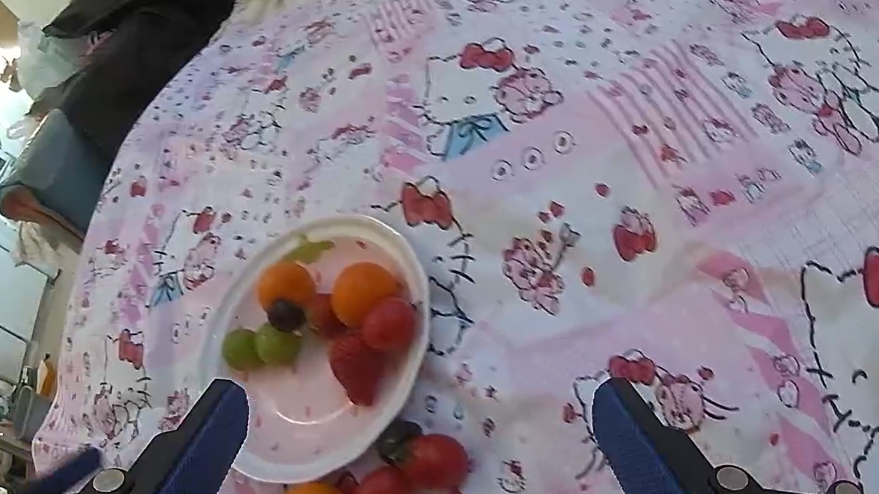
Query: As seen in the frame, should the white plate at (x=288, y=456) be carried up or down to reach the strawberry at (x=356, y=368)?
[a] down
[b] up
Result: [b]
Query: Based on the photo, is the strawberry at (x=356, y=368) too wide to grip with fingers that open to 6 cm?
[a] Yes
[b] No
Result: [b]
